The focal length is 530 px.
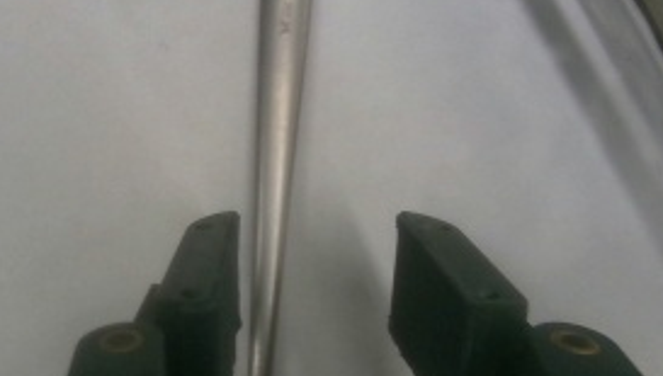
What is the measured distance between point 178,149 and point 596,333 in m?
0.093

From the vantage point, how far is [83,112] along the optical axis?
0.406ft

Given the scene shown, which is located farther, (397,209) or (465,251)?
(397,209)

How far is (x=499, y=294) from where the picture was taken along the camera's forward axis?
2.90 inches

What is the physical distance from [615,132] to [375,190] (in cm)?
6.1

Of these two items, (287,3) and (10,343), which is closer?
(10,343)

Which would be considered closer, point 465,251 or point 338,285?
point 465,251

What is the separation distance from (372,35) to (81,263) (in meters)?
0.090

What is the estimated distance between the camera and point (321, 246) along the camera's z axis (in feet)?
0.410

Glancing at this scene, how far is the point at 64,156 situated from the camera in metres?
0.121

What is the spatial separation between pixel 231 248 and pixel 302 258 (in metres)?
0.037

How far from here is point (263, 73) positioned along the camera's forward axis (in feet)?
0.427

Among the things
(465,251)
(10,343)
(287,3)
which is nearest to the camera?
(465,251)

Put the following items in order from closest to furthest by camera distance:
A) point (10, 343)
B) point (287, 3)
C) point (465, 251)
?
point (465, 251) → point (10, 343) → point (287, 3)

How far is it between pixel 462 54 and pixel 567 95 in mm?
27

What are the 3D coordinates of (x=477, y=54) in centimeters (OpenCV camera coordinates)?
(3.5, -3.3, 13.7)

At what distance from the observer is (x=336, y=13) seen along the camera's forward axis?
135 mm

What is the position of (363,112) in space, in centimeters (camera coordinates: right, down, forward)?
(0.7, -1.8, 13.2)

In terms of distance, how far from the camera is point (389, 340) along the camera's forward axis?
123 mm

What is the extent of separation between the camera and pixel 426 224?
0.093 m

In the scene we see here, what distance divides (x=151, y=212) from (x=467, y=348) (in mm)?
80

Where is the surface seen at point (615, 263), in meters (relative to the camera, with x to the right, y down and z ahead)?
(0.067, 0.018, 0.132)

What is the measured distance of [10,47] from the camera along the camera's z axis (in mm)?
124
